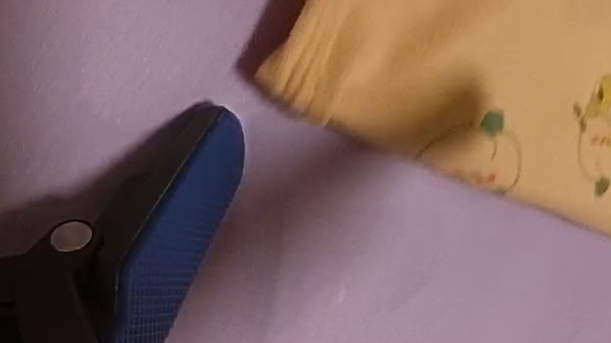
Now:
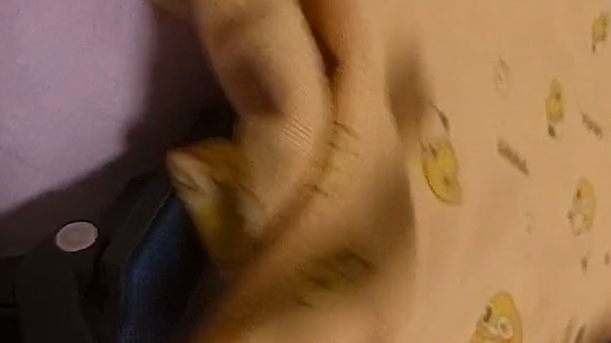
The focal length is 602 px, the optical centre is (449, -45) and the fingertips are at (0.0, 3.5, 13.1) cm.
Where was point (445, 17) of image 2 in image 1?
out of view
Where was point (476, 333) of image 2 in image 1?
[591, 103]
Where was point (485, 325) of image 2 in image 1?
[598, 103]
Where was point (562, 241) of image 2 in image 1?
out of view
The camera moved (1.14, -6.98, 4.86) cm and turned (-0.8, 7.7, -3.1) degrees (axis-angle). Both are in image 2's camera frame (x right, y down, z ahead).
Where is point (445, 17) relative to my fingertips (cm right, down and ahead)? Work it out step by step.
Match in image 1: out of view, so can't triangulate
Estimated depth ≈ 17.3 cm
Right of the camera = (x - centre x) × depth / focal length = (445 - 449) × 17.3 / 602 = -0.1 cm
Down from the camera = (y - centre y) × depth / focal length = (17 - (-45)) × 17.3 / 602 = 1.8 cm
From the fingertips = (right, down, depth) - fingertips = (-0.1, 1.8, 17.3) - (0.0, 3.5, 13.1) = (-0.1, -1.7, 4.2) cm
Between the fingers? no
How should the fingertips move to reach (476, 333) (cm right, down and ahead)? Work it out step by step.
Match in image 1: (591, 103)
Lens distortion: too large to triangulate
Estimated depth ≈ 16.5 cm
Right of the camera ≈ 0.8 cm
Down from the camera ≈ 12.1 cm
From the fingertips = (right, down, depth) - fingertips = (0.8, 12.1, 16.5) - (0.0, 3.5, 13.1) = (0.8, 8.6, 3.4) cm
Between the fingers? no
